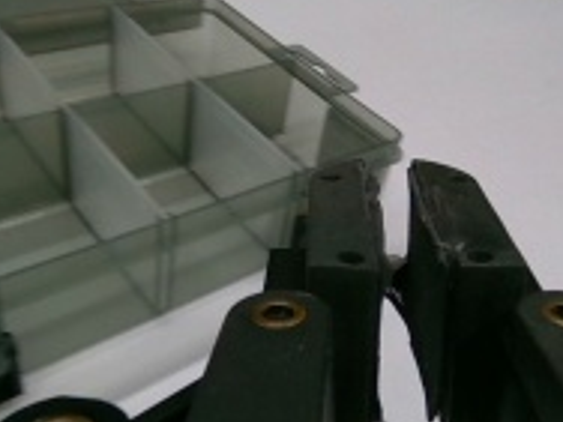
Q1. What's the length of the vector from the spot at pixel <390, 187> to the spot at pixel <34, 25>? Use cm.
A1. Around 15.9 centimeters, point to point.

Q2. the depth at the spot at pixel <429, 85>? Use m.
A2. 0.360 meters or so.

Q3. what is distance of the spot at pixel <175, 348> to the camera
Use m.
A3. Looks like 0.203 meters.

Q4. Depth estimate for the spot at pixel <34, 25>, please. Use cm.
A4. Estimated at 26.8 centimeters.

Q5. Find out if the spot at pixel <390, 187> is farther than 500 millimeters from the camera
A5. No.

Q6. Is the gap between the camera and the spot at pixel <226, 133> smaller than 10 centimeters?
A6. No.

